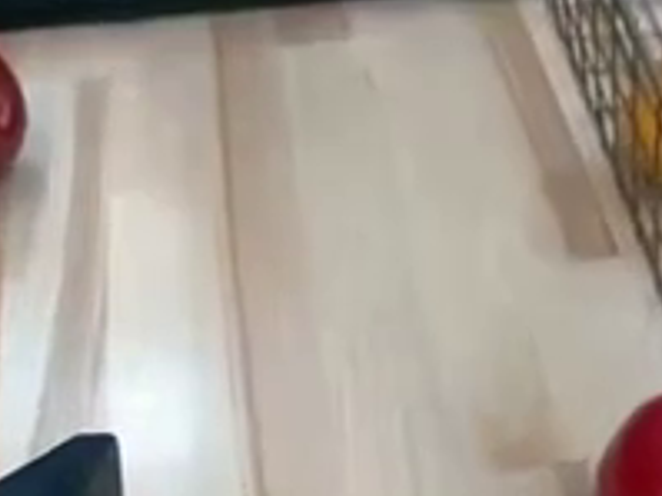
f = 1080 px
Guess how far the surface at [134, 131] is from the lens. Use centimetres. 52.1 cm
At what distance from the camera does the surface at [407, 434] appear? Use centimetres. 40.2 cm
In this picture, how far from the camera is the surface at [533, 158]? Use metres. 0.503 m
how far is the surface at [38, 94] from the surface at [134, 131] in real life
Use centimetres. 5.7 cm
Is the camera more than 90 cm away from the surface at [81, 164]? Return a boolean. false
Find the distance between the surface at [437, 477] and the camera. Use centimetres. 39.0 cm
